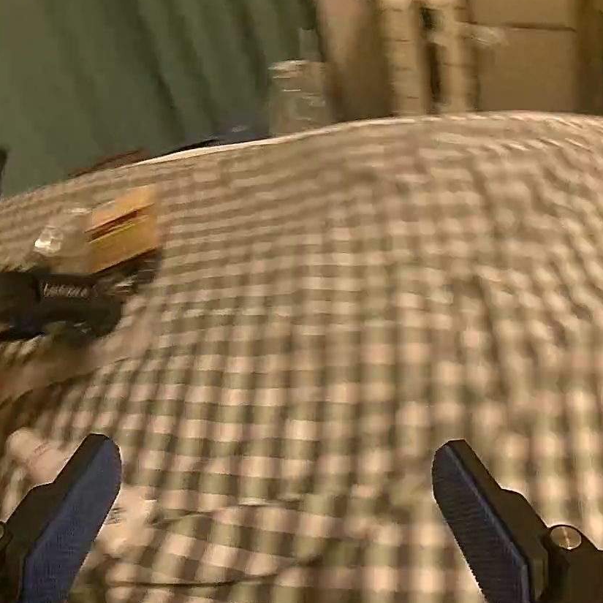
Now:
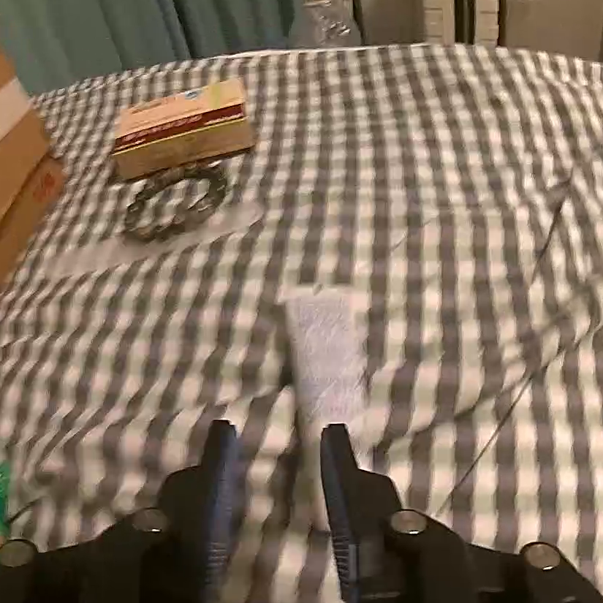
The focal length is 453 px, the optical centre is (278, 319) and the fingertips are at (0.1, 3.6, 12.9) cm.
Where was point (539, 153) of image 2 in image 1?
[446, 241]
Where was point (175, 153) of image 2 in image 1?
[86, 271]
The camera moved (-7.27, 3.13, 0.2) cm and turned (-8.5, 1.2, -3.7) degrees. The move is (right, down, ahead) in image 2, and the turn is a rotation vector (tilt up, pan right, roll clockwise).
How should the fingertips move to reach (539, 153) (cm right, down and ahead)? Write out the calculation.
In image 1: (446, 241)
Lens distortion: too large to triangulate
Depth: about 24.9 cm
Right of the camera: about 17.4 cm
Down from the camera: about -11.0 cm
From the fingertips = (right, down, depth) - fingertips = (17.4, -11.0, 24.9) - (0.1, 3.6, 12.9) = (17.3, -14.6, 12.0) cm
If I closed now, would that point be between the fingertips? no
